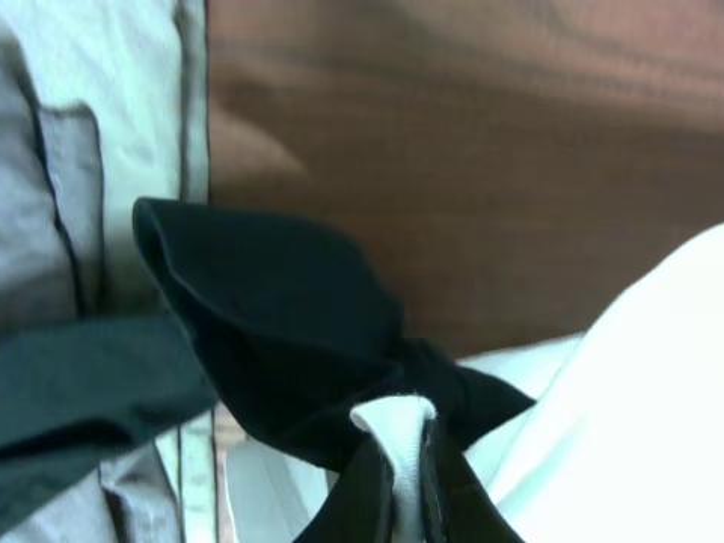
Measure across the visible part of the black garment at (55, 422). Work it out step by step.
Physical span: about 6.8 cm
Opposite edges: (29, 333), (73, 483)
Apparent span = sqrt((73 - 29)^2 + (483 - 333)^2) = 156 px
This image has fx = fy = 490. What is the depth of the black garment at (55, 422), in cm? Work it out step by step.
Distance from the camera = focal length * physical span / apparent span = 490 * 6.8 / 156 = 21.4 cm
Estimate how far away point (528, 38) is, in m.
0.24
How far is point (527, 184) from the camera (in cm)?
24.9
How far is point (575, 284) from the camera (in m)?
0.26
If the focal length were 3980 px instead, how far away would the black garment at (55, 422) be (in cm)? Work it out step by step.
Distance from the camera = focal length * physical span / apparent span = 3980 * 6.8 / 156 = 173.5 cm
